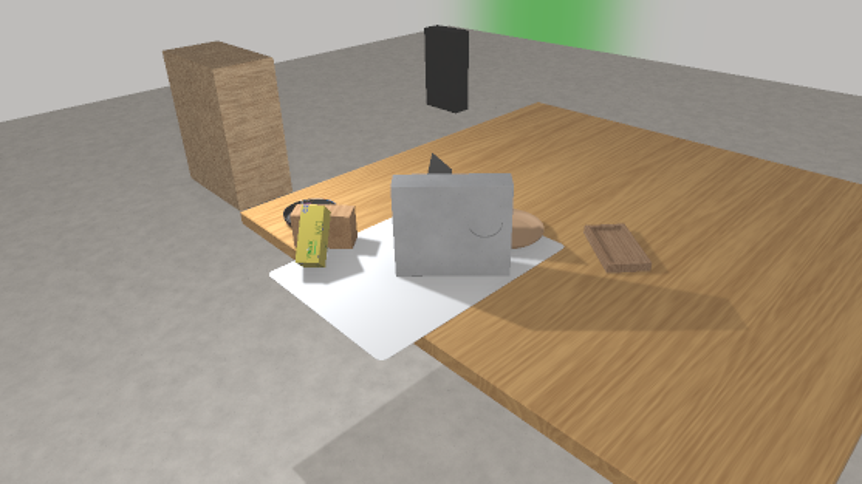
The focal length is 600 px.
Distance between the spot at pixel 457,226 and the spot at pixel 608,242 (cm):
30.0 cm
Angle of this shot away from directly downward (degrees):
59 degrees
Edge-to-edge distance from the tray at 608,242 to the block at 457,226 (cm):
15.7 cm
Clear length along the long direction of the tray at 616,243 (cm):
11.8 cm
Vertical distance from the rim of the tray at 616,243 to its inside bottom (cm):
0.8 cm
